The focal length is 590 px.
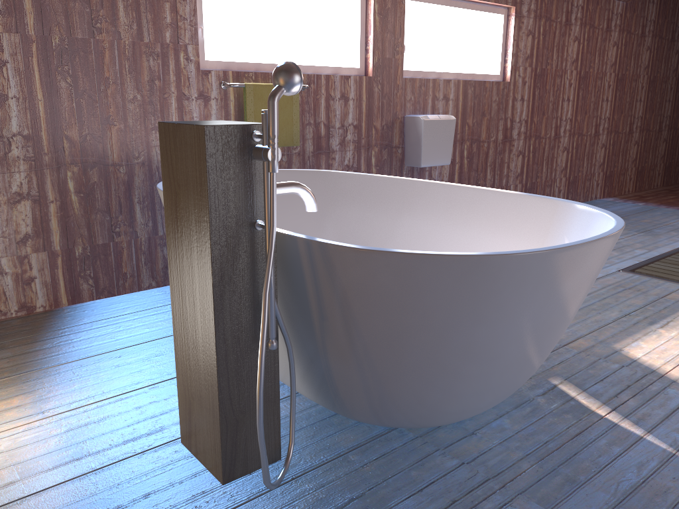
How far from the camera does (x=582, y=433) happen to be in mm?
1851

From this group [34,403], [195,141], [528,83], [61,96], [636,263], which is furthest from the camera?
[528,83]

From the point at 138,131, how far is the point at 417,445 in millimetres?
2157

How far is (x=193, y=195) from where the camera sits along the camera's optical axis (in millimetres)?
1447

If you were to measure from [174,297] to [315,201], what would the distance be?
490 millimetres

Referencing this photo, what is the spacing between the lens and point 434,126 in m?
4.16

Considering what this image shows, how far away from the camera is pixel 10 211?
273 centimetres

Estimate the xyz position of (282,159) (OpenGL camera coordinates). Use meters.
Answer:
(-0.35, 0.59, -3.62)

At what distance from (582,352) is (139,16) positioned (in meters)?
2.60

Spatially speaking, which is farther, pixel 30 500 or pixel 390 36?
pixel 390 36

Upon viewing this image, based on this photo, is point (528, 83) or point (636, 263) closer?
point (636, 263)

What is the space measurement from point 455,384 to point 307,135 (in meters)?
2.39

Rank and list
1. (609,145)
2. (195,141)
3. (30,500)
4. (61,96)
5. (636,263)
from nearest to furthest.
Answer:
(195,141), (30,500), (61,96), (636,263), (609,145)

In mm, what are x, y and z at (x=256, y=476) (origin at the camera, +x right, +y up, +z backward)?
(-229, -615, -1631)

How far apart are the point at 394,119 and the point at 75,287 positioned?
2369 mm

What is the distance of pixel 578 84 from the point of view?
5572 millimetres

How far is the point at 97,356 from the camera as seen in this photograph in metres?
2.39

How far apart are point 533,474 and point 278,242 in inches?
38.0

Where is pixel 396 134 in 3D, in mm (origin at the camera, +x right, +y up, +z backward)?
(404, 858, -4191)

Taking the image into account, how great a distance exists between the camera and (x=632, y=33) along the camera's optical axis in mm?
6025

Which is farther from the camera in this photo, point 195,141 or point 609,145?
point 609,145

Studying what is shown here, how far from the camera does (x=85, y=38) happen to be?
9.13 ft

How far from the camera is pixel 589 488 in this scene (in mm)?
1587
